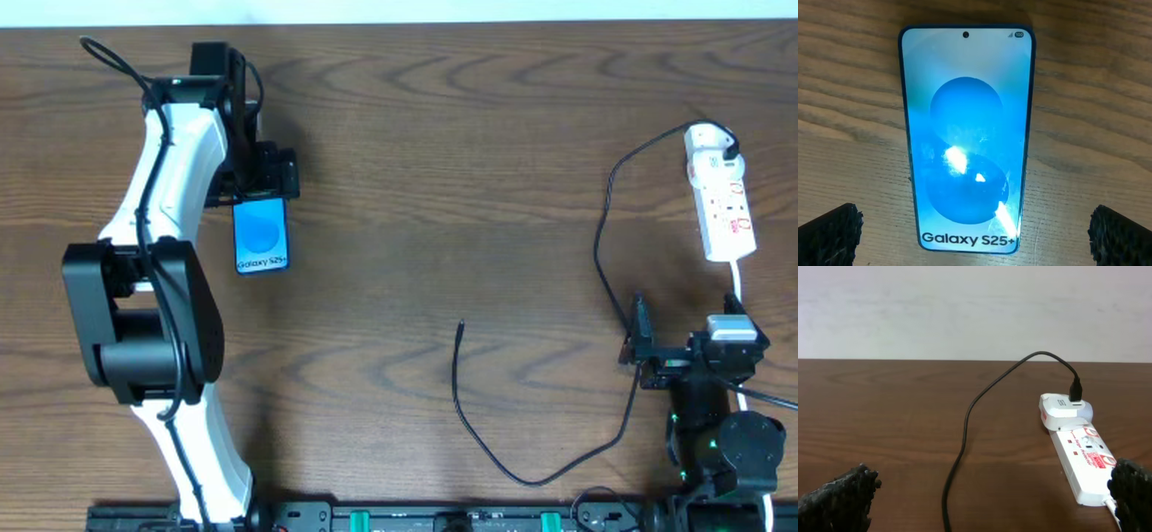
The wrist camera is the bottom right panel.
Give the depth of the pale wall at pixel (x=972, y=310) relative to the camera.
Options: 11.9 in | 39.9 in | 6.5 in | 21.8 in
21.8 in
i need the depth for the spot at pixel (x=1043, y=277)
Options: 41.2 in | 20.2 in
20.2 in
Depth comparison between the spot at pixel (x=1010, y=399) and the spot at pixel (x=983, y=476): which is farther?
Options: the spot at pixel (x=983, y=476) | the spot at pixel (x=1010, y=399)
the spot at pixel (x=1010, y=399)
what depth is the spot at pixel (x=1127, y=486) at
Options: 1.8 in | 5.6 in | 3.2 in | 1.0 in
3.2 in
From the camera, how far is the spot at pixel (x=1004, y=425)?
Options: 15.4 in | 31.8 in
15.4 in
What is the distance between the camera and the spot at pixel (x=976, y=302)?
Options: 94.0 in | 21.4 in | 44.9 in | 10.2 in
21.4 in
